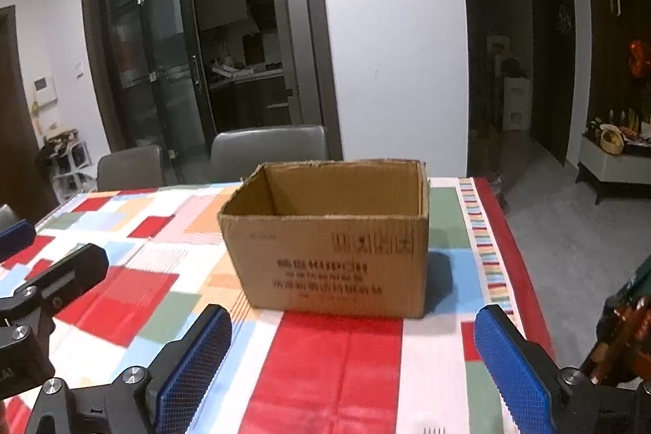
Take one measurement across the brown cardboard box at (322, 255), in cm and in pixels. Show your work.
Physical span ~ 20.5 cm
Opposite edges: (321, 312), (324, 161)
Span in pixels = sqrt((324 - 321)**2 + (312 - 161)**2) = 151 px
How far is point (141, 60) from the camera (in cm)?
151.3
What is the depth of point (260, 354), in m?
0.359
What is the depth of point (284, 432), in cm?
27.0
